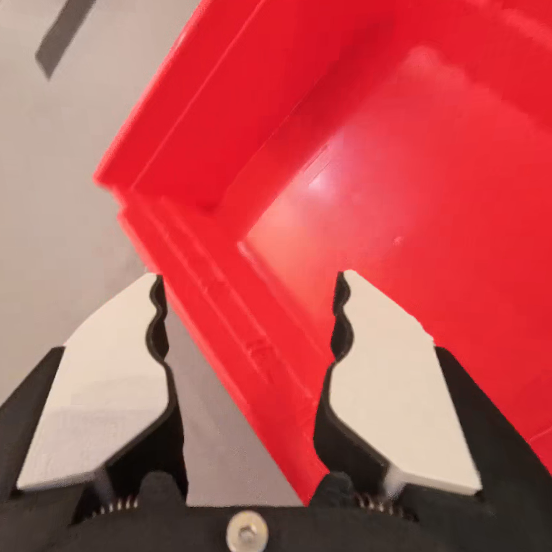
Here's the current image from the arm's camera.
Which is closer to the camera if you compare the empty red plastic bin at (392, 80) and pixel (158, 454)? pixel (158, 454)
In this picture, how far from the camera is pixel (326, 108) in cm? 25.7 cm
From the camera, how far is pixel (126, 469) in cm? 6.0 cm
closer to camera: pixel (144, 185) or pixel (296, 430)? pixel (296, 430)
Could you estimate how far pixel (121, 411) is from the camera in cm? 6.7 cm
What's the z-distance of pixel (542, 125) from the camera in cm? 20.5 cm
